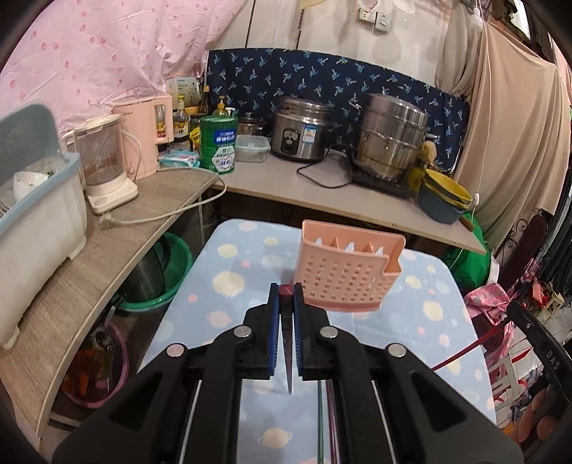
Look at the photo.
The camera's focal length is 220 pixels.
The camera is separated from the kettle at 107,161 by 41.8 centimetres.
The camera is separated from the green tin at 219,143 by 62.9 centimetres.
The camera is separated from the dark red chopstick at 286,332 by 11.8 centimetres.
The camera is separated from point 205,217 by 84.3 centimetres.
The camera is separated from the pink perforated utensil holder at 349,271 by 33.5 centimetres.
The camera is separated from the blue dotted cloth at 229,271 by 43.8 centimetres.
